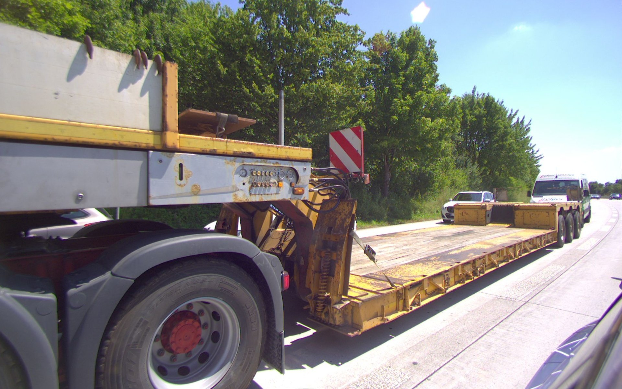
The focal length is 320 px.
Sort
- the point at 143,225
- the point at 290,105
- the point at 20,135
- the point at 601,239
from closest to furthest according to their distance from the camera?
the point at 20,135, the point at 290,105, the point at 143,225, the point at 601,239

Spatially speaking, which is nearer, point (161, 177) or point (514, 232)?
point (161, 177)

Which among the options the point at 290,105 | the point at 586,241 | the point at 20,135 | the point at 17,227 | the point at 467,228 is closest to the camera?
the point at 20,135

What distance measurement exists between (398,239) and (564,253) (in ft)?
14.8

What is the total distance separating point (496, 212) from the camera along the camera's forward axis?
10.1m

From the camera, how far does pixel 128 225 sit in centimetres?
336

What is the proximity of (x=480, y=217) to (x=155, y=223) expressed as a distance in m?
9.55

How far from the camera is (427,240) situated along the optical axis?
631 centimetres

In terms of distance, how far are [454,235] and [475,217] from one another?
140 inches

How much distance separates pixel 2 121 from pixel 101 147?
260cm

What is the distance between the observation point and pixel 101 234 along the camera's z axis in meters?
3.04

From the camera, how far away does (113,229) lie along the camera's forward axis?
326 centimetres

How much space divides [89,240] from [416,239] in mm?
5520

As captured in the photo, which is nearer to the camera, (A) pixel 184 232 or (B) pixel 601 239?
(A) pixel 184 232

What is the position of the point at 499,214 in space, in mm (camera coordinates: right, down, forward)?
(6015, 702, 10055)

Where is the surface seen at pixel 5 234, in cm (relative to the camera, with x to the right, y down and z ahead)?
(-183, 25, 194)

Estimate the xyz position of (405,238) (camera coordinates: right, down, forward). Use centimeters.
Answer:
(208, 95, 676)

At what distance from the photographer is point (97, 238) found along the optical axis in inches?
119

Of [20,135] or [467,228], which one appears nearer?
[20,135]

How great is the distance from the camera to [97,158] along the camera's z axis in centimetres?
376

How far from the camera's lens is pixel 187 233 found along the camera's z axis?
12.5 ft

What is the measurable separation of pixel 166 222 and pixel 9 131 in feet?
7.32

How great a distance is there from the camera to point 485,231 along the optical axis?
775 centimetres
